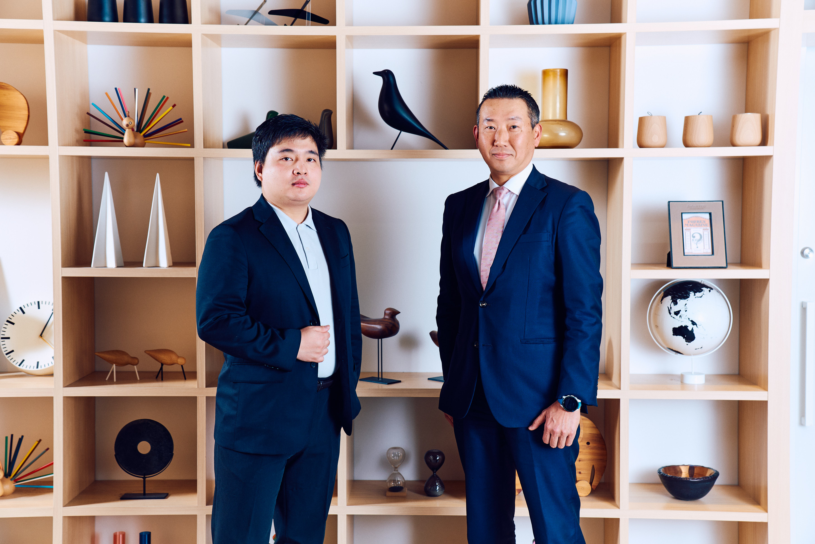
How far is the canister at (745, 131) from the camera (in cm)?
390.3
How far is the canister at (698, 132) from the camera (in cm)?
390.6
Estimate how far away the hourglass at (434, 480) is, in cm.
406.1
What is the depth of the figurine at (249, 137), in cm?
401.6
